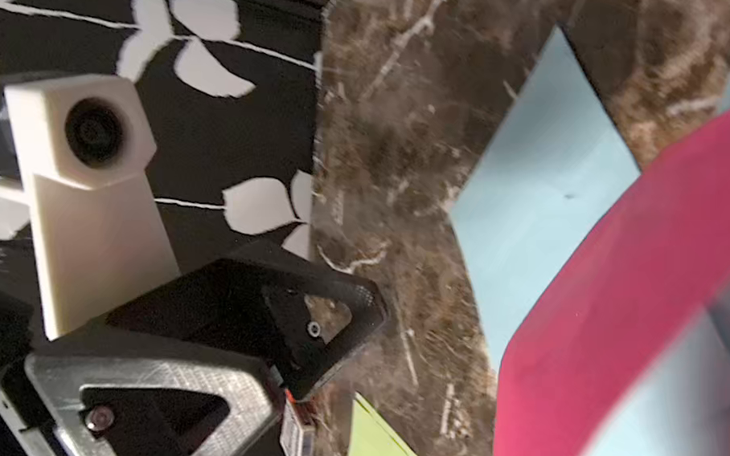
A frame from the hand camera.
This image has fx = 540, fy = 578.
Distance of point <224, 73> from the lens? Reply in plain English. Answer: Estimated at 78.2 cm.
I want to know how far point <289, 229> is from the camera. Reply in plain English. Answer: Estimated at 81.1 cm.
How far off is point <106, 353> from whoever took this picture? Reply in plain English. Answer: 16.8 cm.
Measure the straight-line distance from point <455, 336> to point <280, 72>. Reply in plain English. Answer: Approximately 53.1 cm.
Give me the direct distance from point <224, 73> to point <14, 2>. Reply in plain English. Answer: Around 21.6 cm, point to point.
From the viewpoint of this shot, is point <455, 336> under 80 cm away? Answer: Yes.
